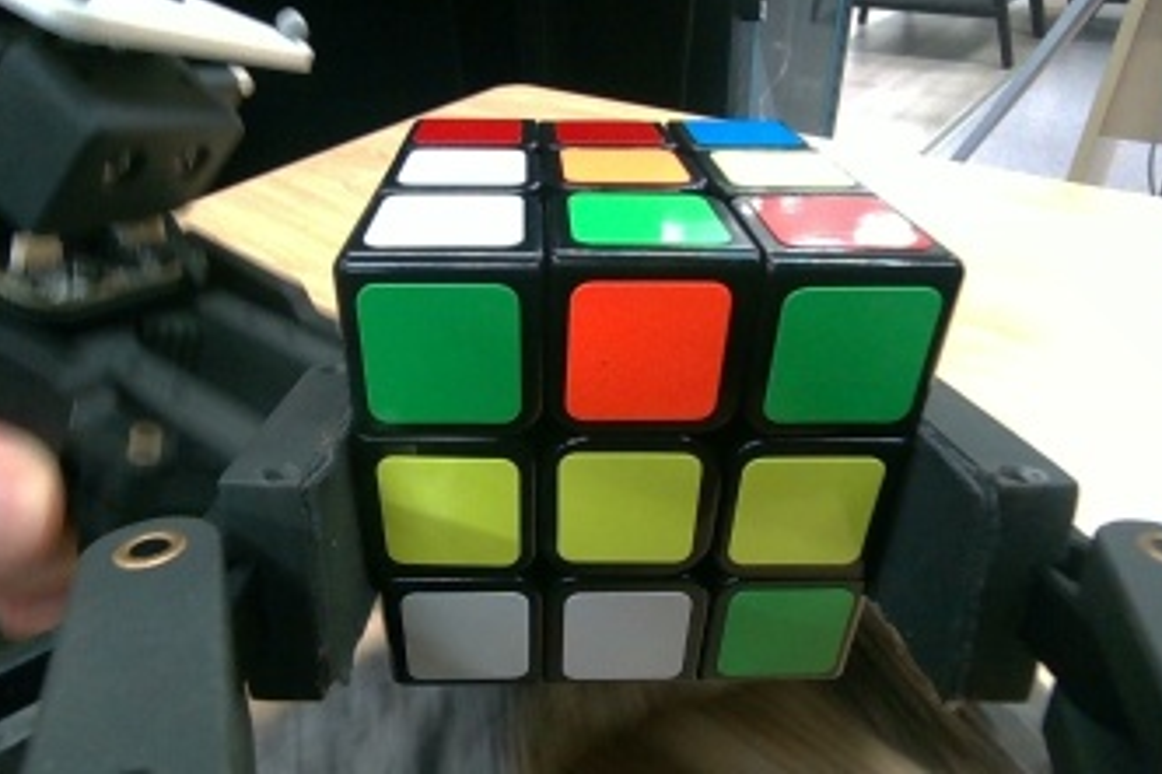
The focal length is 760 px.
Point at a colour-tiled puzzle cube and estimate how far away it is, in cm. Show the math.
Position in the image: (645, 306)
Endpoints: (355, 399), (922, 399)
Size in pixels = 922 − 355 = 567 px
True size ≈ 5.8 cm
Distance = focal length × true size / size in pixels = 760 × 5.8 / 567 = 7.8 cm
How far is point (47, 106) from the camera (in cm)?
12.4
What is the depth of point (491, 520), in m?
0.084
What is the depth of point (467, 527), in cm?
8.5
